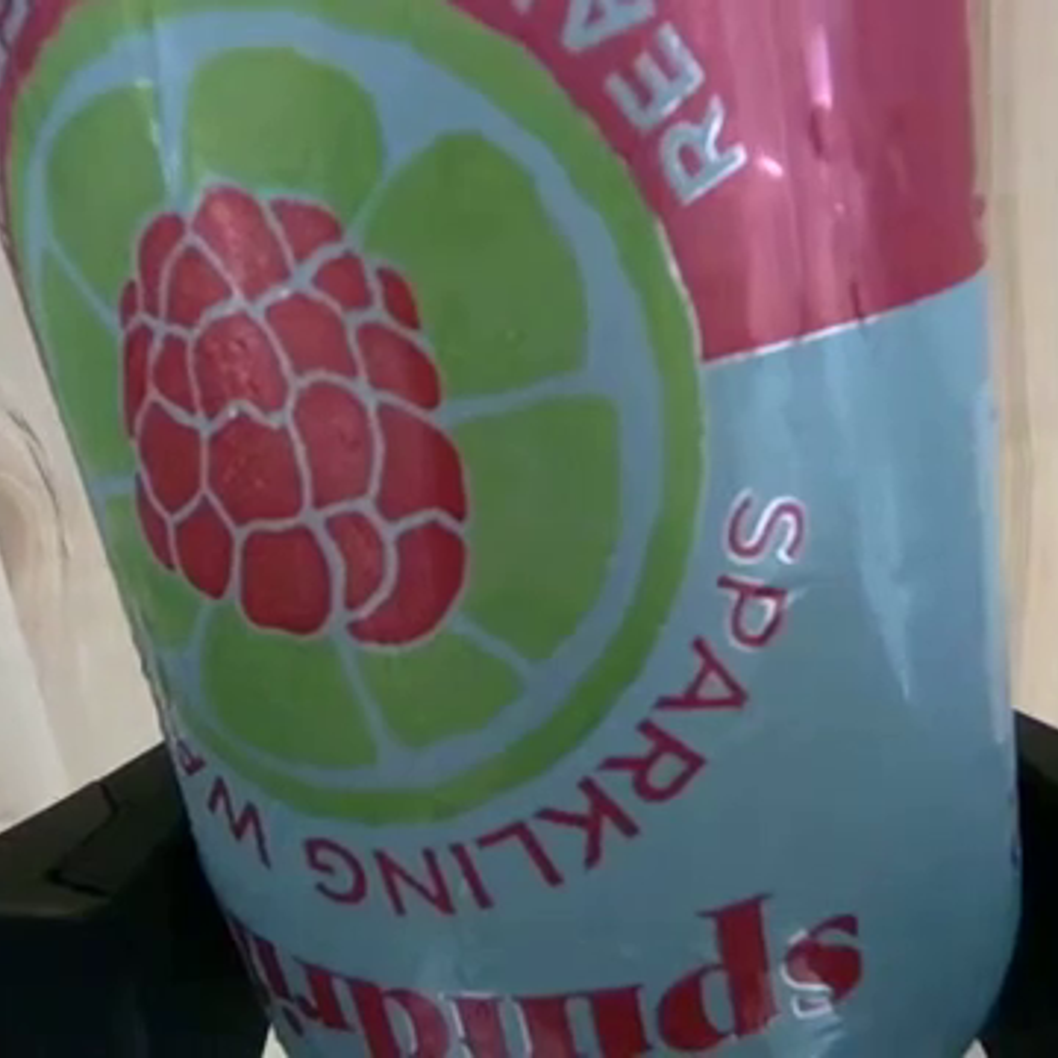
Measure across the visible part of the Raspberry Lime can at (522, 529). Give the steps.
True size ≈ 5.9 cm
Endpoints: (101, 529), (991, 529)
Size in the image = 991 - 101 = 890 px
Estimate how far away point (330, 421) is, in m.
0.053
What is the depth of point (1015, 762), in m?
0.075
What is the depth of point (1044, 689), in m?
0.259
